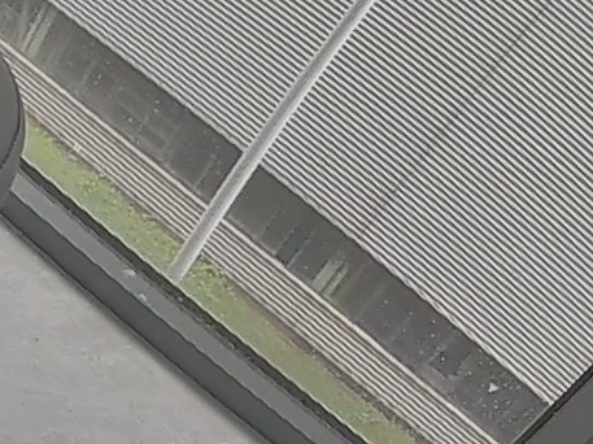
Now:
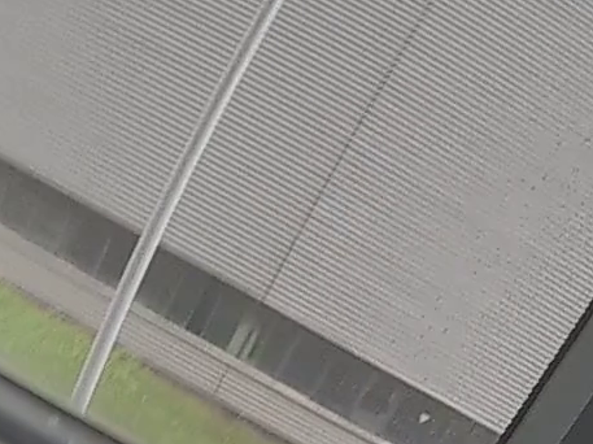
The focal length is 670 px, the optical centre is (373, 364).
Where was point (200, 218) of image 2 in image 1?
[304, 147]
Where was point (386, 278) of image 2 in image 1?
[477, 236]
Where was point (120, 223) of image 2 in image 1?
[225, 140]
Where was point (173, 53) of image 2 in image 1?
out of view
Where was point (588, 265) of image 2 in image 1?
out of view
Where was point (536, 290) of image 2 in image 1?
out of view
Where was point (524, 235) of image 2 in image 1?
out of view
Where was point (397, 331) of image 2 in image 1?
[478, 293]
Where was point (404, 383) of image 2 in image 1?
[475, 348]
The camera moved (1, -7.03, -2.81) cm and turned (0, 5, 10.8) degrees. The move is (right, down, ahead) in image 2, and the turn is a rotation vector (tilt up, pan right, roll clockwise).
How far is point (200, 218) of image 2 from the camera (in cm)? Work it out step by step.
Match in image 1: (304, 147)
Lens distortion: too large to triangulate
Depth by eye ≈ 92.2 cm
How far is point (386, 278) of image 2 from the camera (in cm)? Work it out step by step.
Match in image 1: (477, 236)
Lens distortion: small
Without the rotation = (477, 236) rotated by (0, -5, -10.8) degrees = (393, 225)
Parallax in y = 225 − 278 = -53 px
Pixels from centre = 225 − 364 = -139 px
Depth = (focal length × move down − pixels from centre × move ahead) ÷ parallax = (670 × (-7.03) − (-139) × (-2.81)) ÷ (-53) = (-4710.1 − 390.59) ÷ (-53) = -5100.69 ÷ (-53) = 96.2 cm
